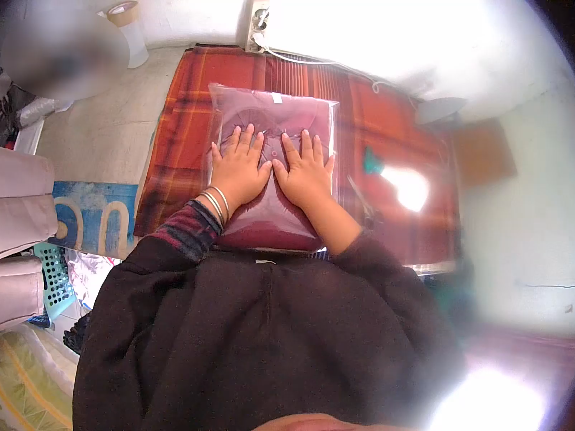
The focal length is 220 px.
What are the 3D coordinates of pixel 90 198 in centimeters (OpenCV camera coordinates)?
(-49.6, -5.1, 39.5)

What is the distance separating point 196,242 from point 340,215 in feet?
0.78

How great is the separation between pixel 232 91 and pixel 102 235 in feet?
1.51

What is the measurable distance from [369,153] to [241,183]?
0.39 metres

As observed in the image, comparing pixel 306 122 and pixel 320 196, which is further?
pixel 306 122

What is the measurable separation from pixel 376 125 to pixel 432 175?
25.2 cm

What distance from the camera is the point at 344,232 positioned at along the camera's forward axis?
1.187ft

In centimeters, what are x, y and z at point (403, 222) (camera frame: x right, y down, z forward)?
(33.1, 1.6, 56.9)

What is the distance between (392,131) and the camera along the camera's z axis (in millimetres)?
599

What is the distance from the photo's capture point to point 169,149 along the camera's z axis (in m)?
0.45

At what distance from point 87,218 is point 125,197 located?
0.432 ft

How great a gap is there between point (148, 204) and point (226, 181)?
0.730 feet

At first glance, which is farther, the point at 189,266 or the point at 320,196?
the point at 320,196

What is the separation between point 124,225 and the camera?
41.7 cm

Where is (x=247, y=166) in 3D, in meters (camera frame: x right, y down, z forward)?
(-0.068, -0.087, 0.376)

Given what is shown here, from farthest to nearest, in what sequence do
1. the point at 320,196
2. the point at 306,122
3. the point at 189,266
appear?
the point at 306,122 > the point at 320,196 > the point at 189,266

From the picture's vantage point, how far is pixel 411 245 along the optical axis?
57.7cm

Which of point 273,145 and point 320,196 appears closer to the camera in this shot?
point 320,196

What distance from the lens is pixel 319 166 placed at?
1.356ft

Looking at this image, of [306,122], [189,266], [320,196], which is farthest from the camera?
[306,122]

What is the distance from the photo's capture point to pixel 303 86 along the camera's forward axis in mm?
563

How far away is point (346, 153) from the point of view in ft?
1.84

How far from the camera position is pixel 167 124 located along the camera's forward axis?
454mm
